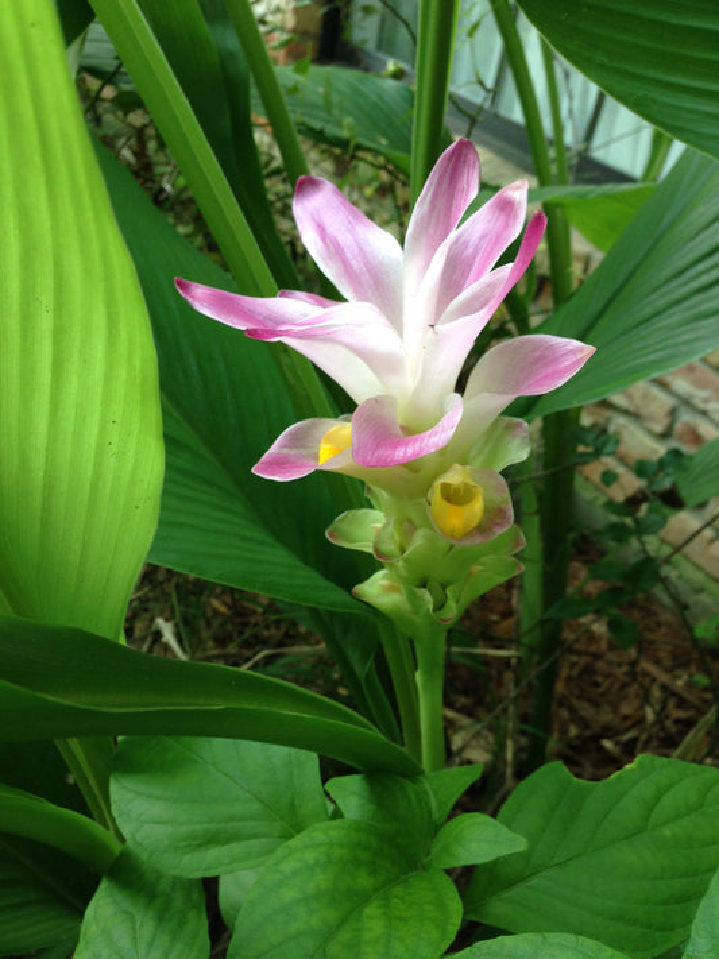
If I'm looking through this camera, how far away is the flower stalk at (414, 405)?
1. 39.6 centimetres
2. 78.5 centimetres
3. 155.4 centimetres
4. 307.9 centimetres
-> 1
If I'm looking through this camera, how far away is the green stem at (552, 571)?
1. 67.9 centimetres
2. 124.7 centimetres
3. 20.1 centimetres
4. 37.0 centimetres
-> 1
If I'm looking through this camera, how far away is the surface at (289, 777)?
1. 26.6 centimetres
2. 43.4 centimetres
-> 2
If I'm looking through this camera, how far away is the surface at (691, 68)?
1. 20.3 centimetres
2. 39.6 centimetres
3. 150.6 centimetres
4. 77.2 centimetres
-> 2
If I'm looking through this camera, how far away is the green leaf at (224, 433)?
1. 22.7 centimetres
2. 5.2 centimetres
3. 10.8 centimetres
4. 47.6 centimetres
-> 4
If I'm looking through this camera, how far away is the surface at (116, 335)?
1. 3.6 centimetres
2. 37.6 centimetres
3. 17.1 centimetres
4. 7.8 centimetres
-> 2
